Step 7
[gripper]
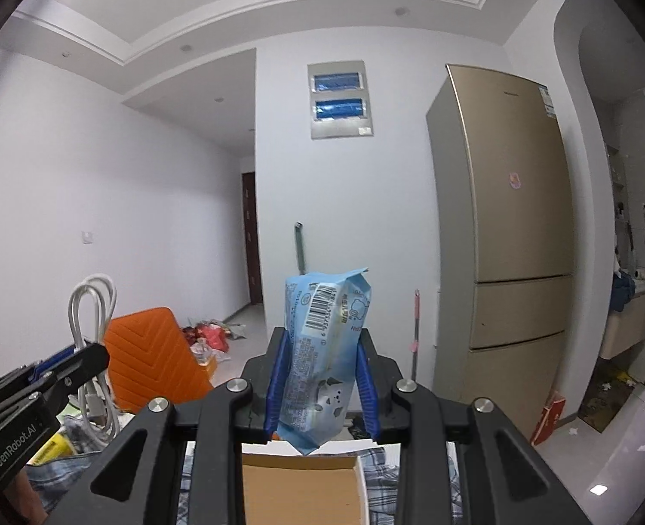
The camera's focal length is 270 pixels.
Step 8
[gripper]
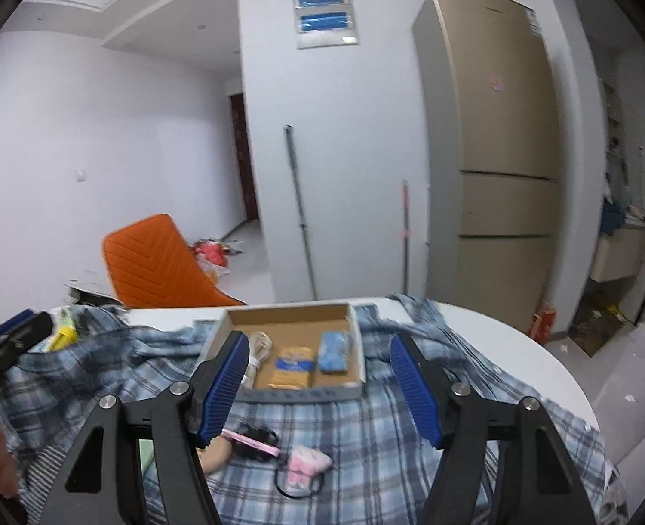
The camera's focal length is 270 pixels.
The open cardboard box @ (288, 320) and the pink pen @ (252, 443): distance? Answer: around 26 cm
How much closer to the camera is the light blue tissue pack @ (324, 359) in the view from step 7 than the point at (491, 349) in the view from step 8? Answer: 27 cm
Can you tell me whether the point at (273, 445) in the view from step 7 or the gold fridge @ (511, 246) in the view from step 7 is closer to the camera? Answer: the point at (273, 445) in the view from step 7
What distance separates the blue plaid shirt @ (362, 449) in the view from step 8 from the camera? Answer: around 25 cm
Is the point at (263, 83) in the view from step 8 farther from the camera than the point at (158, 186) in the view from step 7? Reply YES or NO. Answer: NO
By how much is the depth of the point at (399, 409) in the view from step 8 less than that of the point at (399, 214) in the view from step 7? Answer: 99 cm
